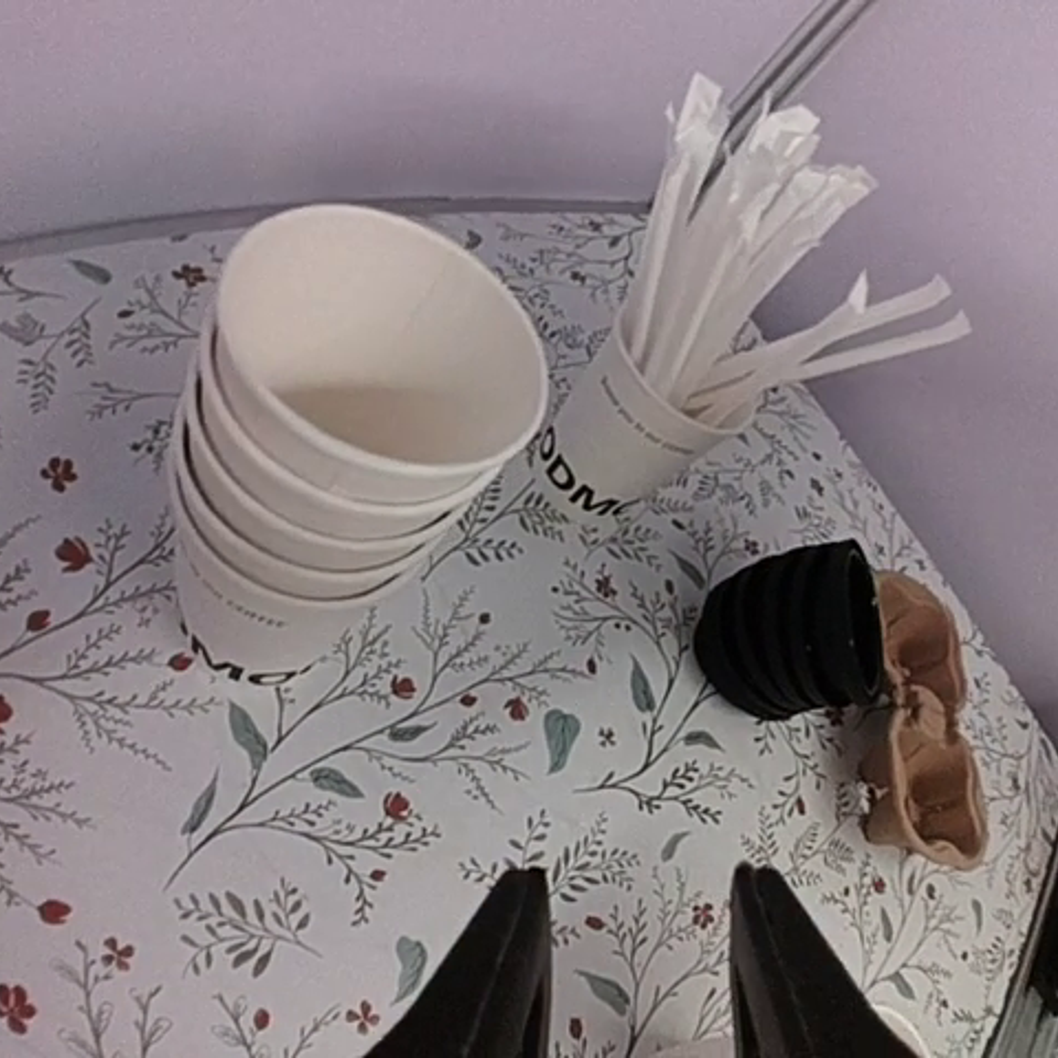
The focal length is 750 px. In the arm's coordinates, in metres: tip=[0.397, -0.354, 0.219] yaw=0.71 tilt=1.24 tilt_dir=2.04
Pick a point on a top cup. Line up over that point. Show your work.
Top cup: pixel (389, 373)
Where the gripper would land: (319, 970)
Error right in the picture ≈ -0.046 m, ignoring height (the point only appears right of the landing spot because of the viewpoint)
Error up in the picture ≈ 0.155 m
Picture right, in the arm's axes = (cos(yaw), sin(yaw)) = (cos(0.71), sin(0.71)) = (0.758, 0.652)
Picture up, in the arm's axes = (-sin(yaw), cos(yaw)) = (-0.652, 0.758)
Move = error right × picture right + error up × picture up = -0.046 × (0.758, 0.652) + 0.155 × (-0.652, 0.758) = (-0.136, 0.087) m
Goal = tip + move = (0.397, -0.354) + (-0.136, 0.087) = (0.261, -0.267) m
Distance to move = √((-0.136)² + 0.087²) = 0.161 m
Lined up before the move (within 0.02 m)? 0.161 ≥ 0.02, so no
